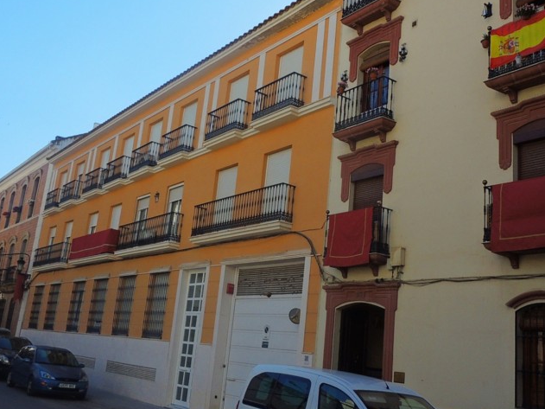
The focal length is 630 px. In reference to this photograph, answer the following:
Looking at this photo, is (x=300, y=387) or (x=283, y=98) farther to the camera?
(x=283, y=98)

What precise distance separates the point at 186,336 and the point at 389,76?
9.41 meters

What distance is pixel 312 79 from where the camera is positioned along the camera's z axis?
51.6ft

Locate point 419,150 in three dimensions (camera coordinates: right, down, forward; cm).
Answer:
(286, -107, 1229)

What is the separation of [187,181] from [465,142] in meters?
10.5

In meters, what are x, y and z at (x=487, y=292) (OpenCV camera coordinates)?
(3.50, 1.43, 10.35)

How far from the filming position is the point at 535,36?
1021 cm

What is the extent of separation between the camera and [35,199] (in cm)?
3358

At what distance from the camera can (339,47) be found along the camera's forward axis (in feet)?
49.8

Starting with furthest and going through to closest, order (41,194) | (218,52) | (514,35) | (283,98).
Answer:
(41,194) → (218,52) → (283,98) → (514,35)

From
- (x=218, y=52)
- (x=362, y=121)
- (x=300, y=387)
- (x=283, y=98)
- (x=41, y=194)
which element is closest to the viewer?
(x=300, y=387)

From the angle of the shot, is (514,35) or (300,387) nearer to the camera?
(300,387)

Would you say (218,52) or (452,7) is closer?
(452,7)

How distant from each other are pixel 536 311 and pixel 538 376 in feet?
3.14

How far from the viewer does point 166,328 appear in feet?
61.6

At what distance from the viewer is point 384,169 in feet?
42.4

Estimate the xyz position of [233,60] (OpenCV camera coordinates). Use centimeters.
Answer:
(-120, -444, 1916)

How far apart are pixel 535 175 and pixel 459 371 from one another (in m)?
3.45

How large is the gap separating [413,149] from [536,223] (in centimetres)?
349

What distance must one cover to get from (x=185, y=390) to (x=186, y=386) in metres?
0.14

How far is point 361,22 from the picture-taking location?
1441 centimetres

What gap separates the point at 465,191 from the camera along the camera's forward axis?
36.6ft

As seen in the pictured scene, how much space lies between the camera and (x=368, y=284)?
41.1 feet
